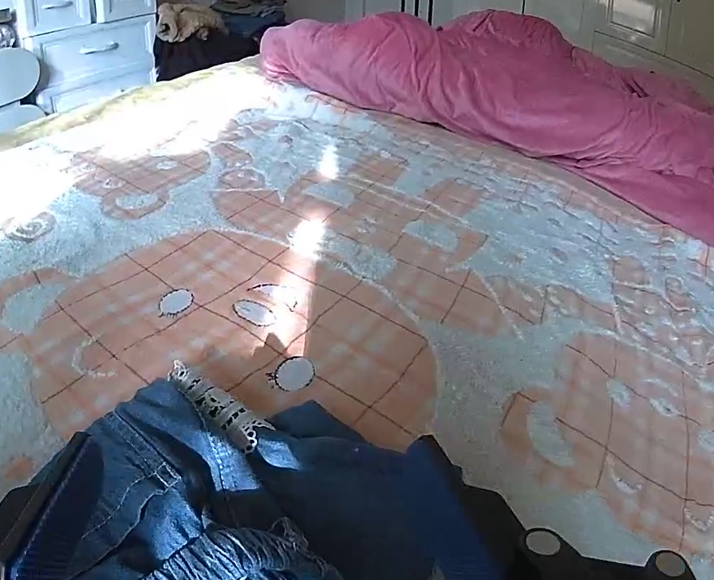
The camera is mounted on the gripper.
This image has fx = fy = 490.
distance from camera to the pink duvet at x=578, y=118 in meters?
0.711
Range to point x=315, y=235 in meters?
0.456
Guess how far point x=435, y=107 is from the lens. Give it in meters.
0.804
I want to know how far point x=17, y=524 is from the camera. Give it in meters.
0.067
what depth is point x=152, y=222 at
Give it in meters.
0.445
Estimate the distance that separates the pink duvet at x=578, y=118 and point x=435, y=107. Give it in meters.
0.248
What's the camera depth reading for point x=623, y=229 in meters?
0.574
